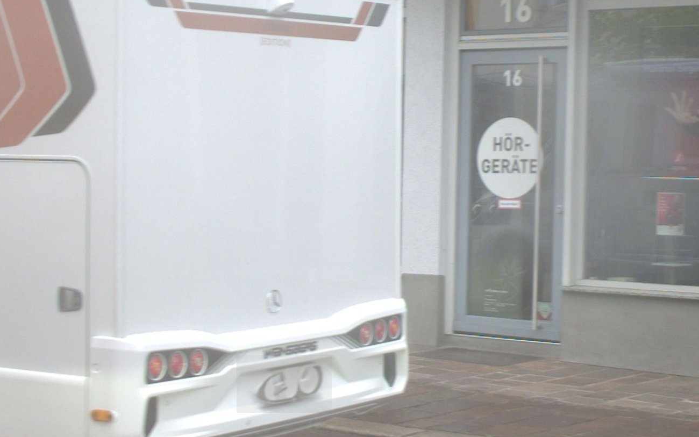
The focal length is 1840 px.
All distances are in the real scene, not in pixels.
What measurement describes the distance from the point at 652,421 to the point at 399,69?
131 inches

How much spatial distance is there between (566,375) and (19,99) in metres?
5.86

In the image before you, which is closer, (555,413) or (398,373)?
(398,373)

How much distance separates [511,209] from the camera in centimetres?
1461

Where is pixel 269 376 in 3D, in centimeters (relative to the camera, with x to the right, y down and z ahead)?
(-34, 66, 778)

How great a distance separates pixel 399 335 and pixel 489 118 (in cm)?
555

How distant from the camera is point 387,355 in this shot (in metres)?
8.46

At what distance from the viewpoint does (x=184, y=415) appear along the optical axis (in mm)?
7328

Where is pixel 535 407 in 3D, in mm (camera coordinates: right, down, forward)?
(1166, 1178, 11576)

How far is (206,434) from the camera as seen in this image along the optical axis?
24.3ft

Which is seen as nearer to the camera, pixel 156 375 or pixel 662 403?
pixel 156 375

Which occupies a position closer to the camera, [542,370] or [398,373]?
[398,373]

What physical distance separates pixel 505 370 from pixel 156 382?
19.3 ft

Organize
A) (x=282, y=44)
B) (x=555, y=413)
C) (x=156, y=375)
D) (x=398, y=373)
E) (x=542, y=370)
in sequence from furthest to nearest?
(x=542, y=370) → (x=555, y=413) → (x=398, y=373) → (x=282, y=44) → (x=156, y=375)

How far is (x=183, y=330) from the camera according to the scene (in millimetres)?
7372

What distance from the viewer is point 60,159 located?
7.65 meters

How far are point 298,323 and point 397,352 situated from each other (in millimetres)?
748

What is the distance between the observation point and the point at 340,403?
8.19 metres

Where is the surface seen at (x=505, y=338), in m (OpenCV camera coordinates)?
(1.17, 0.90, 13.81)

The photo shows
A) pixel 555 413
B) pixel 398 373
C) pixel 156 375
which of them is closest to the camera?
pixel 156 375

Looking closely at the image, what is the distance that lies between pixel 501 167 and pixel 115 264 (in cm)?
668

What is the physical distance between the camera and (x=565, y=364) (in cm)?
1311

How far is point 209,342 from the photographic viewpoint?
7.47 metres
